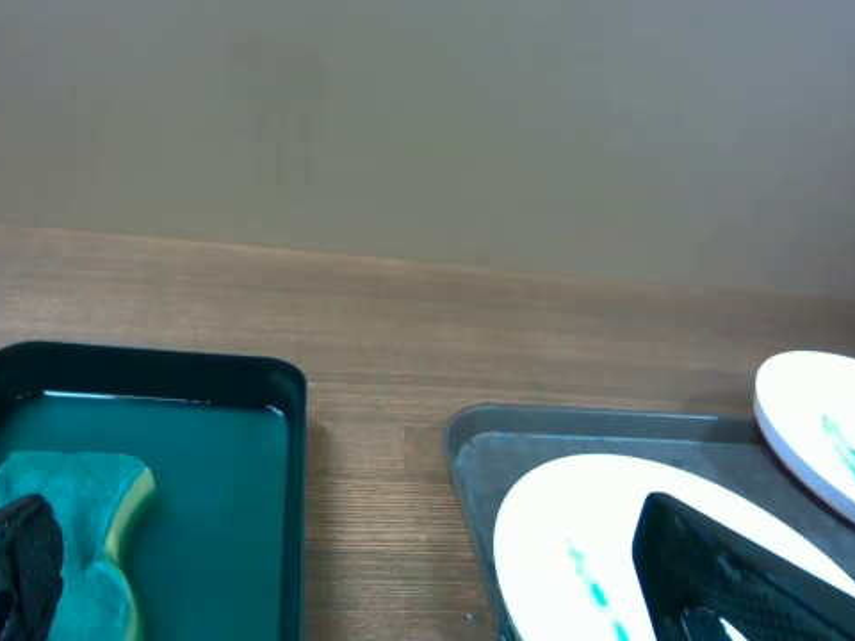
In this image, how far are the gripper's fingertips from the green-and-yellow sponge (centimeters)?
Answer:
21.3
Figure out whether the tray at (503, 438) lies left or right of the hand.
Answer:
right
how far forward must the claw go to be level with the tray at (503, 438)
In centimeters, please.
Answer:
24.1
